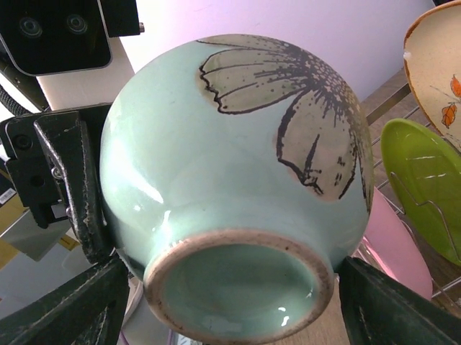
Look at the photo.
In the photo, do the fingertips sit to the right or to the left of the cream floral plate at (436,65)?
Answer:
left
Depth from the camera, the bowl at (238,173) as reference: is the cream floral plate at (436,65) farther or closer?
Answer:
farther
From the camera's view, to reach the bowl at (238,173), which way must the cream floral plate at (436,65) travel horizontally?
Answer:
left
